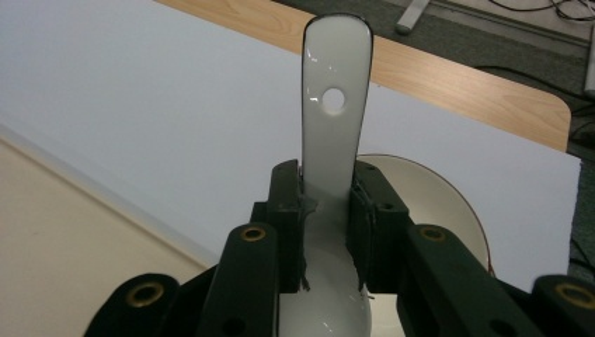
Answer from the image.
In this image, the spot at (x=188, y=110) is behind the spot at (x=498, y=190) by roughly 5 centimeters.
The camera is separated from the spot at (x=267, y=236) by 7 centimeters.
Weighing the spot at (x=352, y=134) against the spot at (x=482, y=183) for camera distance, the nearer is the spot at (x=352, y=134).
